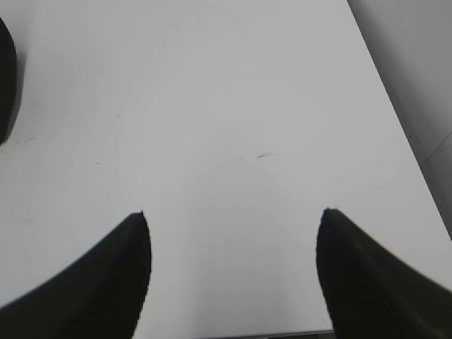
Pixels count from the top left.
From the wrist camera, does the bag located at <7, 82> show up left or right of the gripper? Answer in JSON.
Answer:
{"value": "left"}
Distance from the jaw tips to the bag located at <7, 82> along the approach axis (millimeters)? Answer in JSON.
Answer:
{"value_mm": 294}
